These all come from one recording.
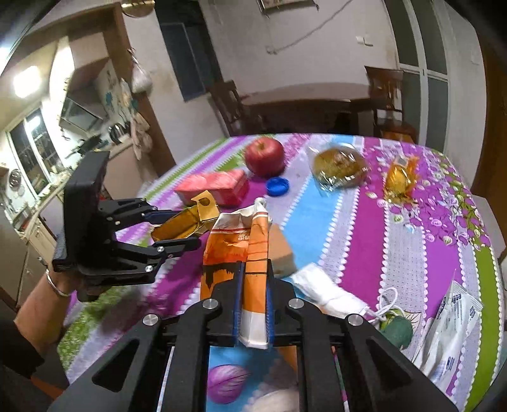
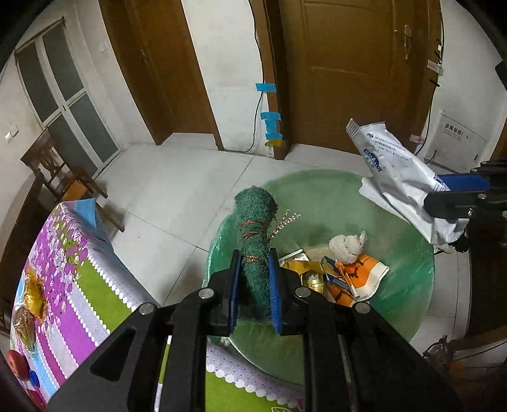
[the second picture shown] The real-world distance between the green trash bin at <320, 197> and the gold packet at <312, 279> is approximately 11 cm.
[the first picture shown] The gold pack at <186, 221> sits 22 cm from the camera.
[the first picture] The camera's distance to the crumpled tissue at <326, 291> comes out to 16 cm.
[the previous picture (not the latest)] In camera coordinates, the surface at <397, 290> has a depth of 15 cm.
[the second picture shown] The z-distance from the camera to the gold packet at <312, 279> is 25 cm.
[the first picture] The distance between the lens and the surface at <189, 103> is 156 cm.
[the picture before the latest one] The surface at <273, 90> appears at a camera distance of 151 cm.
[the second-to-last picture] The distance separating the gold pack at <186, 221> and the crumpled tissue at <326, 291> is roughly 17 cm.
